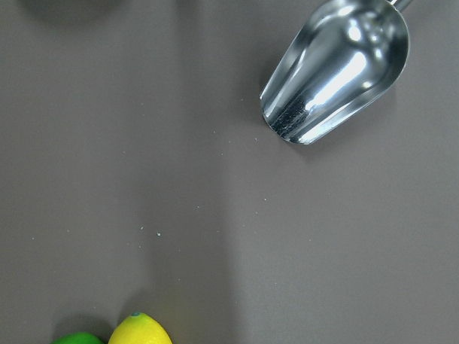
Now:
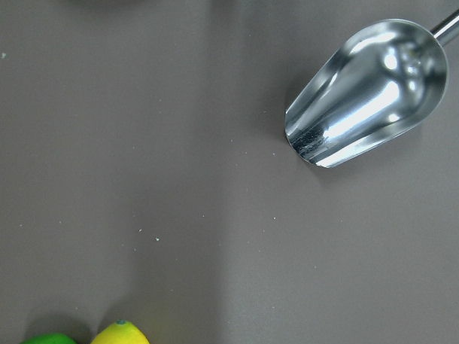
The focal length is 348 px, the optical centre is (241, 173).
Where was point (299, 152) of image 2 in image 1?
[279, 133]
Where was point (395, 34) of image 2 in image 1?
[354, 6]
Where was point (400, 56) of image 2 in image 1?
[363, 27]
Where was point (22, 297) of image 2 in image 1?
[44, 304]
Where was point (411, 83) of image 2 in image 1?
[377, 50]
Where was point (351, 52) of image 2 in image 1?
[315, 27]
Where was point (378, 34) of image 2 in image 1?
[338, 8]
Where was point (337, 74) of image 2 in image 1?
[305, 50]
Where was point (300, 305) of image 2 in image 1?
[301, 278]
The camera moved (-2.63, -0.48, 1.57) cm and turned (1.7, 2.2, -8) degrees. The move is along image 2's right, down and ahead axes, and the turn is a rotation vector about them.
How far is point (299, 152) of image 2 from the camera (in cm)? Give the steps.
Match in image 1: (279, 133)
Lens distortion: small
With the camera's turn undone = (279, 133) rotated by (-1.7, -2.2, 8) degrees = (270, 148)
Parallax in x = 270 − 299 = -29 px
Pixels from centre = 270 − 241 = 29 px
Depth = (focal length × move right − pixels from centre × move ahead) ÷ parallax = (348 × (-2.63) − 29 × 1.57) ÷ (-29) = (-915.24 − 45.53) ÷ (-29) = -960.77 ÷ (-29) = 33.1 cm
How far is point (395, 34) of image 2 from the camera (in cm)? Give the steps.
Match in image 1: (354, 6)
Lens distortion: small
With the camera's turn undone = (354, 6) rotated by (-1.7, -2.2, 8) degrees = (359, 36)
Parallax in x = 359 − 395 = -36 px
Pixels from centre = 359 − 241 = 118 px
Depth = (focal length × move right − pixels from centre × move ahead) ÷ parallax = (348 × (-2.63) − 118 × 1.57) ÷ (-36) = (-915.24 − 185.26) ÷ (-36) = -1100.5 ÷ (-36) = 30.6 cm
